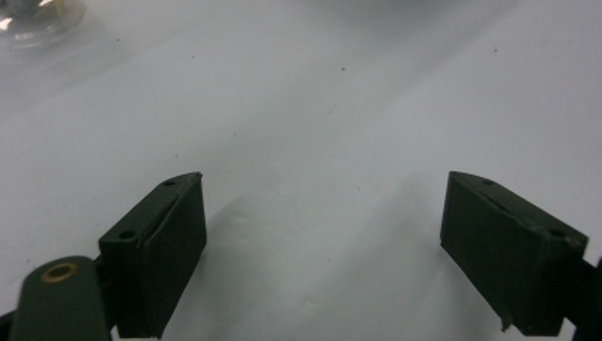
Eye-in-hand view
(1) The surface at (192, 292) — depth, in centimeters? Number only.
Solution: 9.8
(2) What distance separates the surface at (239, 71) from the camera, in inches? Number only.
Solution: 5.7
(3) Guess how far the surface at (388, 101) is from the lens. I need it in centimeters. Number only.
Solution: 14.1
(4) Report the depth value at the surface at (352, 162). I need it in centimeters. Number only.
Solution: 12.4
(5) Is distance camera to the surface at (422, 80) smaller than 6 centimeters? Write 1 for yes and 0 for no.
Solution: 0
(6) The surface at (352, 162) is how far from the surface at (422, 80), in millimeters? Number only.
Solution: 58
